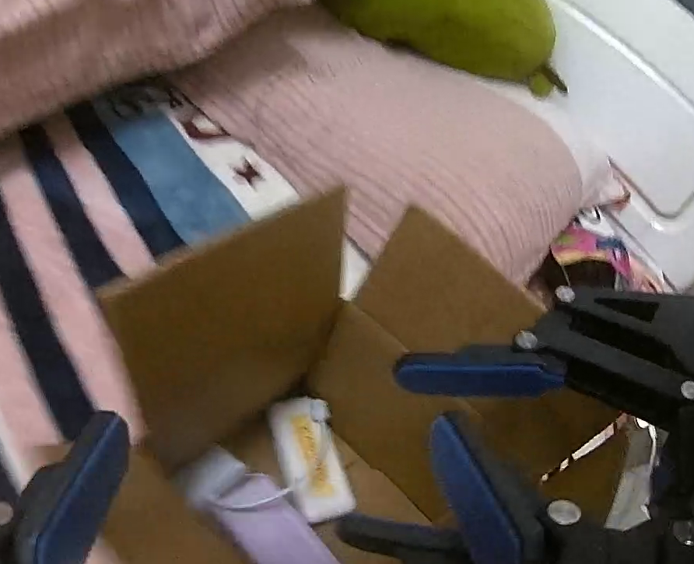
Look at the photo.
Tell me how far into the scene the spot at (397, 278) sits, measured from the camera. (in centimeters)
24.2 cm

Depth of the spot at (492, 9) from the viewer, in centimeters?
50.5 cm

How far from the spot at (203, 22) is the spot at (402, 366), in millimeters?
398 mm

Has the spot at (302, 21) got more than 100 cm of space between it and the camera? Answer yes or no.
No

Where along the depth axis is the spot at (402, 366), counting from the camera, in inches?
7.2 in

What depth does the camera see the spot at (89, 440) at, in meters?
0.092 m

